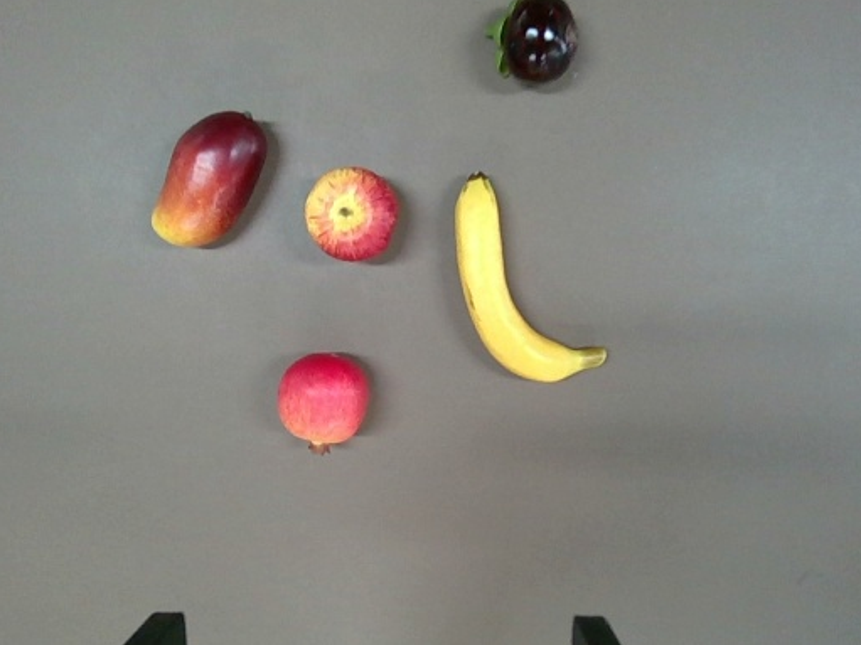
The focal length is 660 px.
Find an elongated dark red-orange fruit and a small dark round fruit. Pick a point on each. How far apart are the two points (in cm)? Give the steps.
Elongated dark red-orange fruit: pixel (208, 179), depth ≈ 50.8 cm
Small dark round fruit: pixel (540, 37), depth ≈ 47.6 cm
Difference across the image ≈ 27.0 cm
Depth difference = 50.8 − 47.6 = 3.2 cm
Straight-line distance = √(difference across the image² + depth difference²) = √(27.0² + 3.2²) = 27.2 cm
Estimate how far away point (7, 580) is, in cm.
66.8
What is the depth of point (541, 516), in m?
0.62
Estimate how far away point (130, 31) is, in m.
0.54
